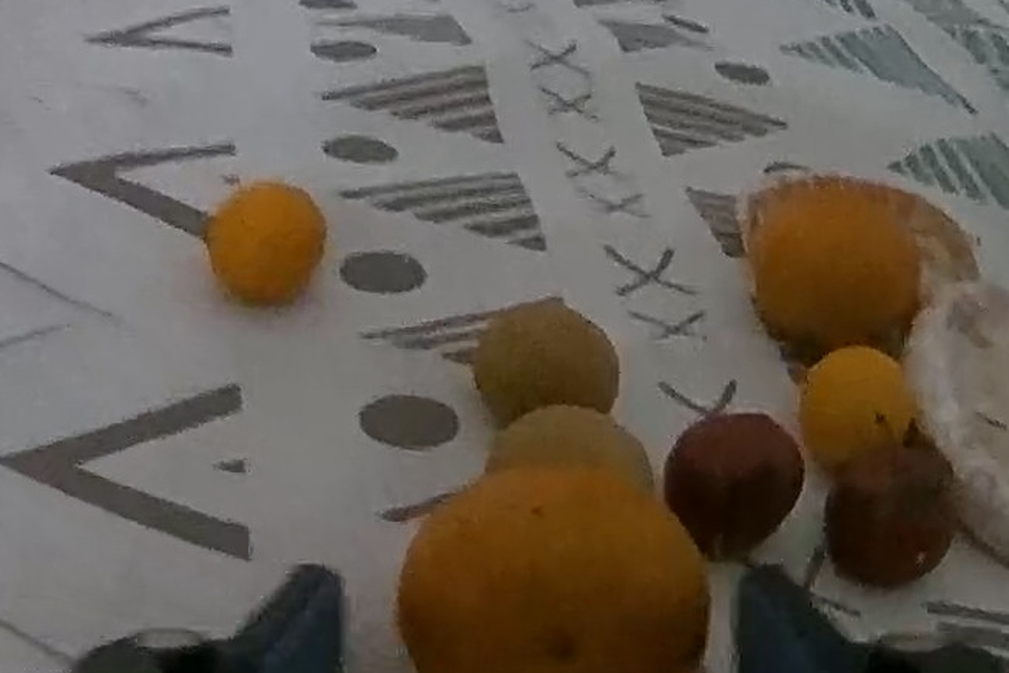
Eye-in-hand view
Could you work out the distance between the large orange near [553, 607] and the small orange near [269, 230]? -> About 11.2 cm
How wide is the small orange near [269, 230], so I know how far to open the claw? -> About 2.4 cm
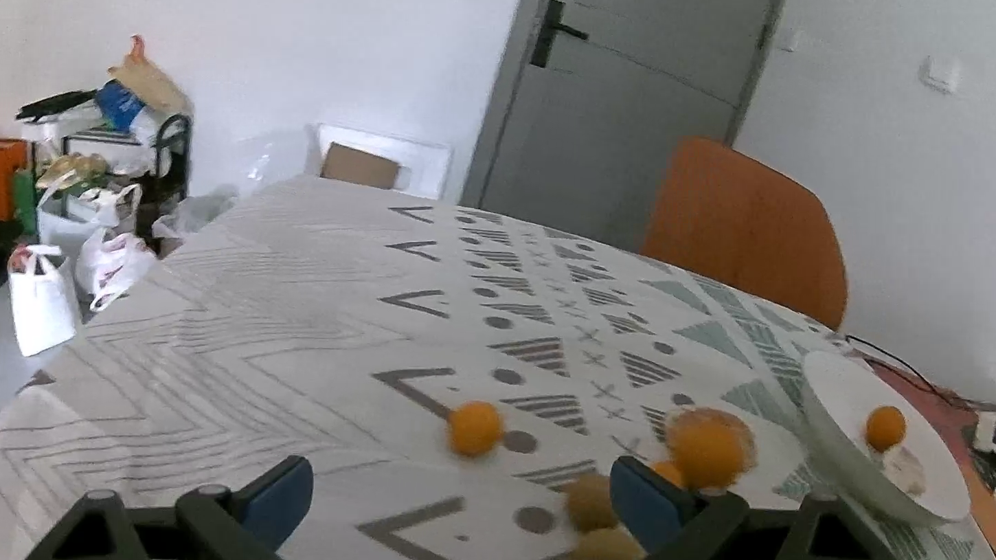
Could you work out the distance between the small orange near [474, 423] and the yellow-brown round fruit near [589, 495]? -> About 6.0 cm
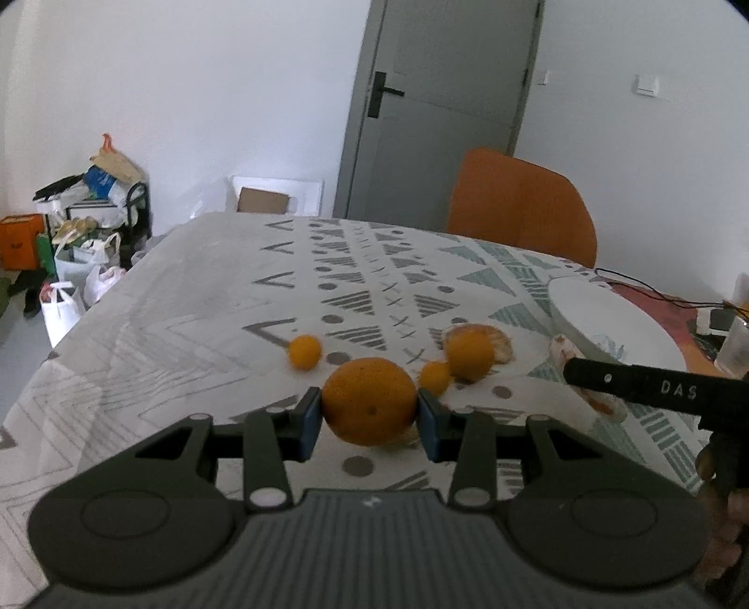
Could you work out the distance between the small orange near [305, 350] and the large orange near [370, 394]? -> About 11.5 cm
